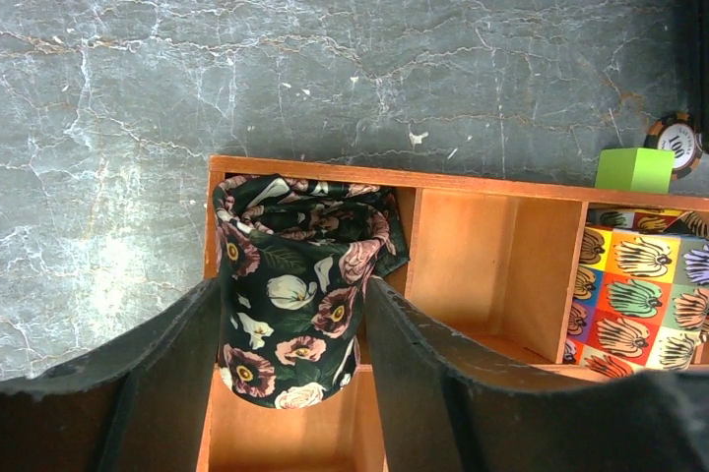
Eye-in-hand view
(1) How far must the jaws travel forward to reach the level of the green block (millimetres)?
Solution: 91 mm.
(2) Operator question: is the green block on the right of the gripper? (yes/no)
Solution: Yes.
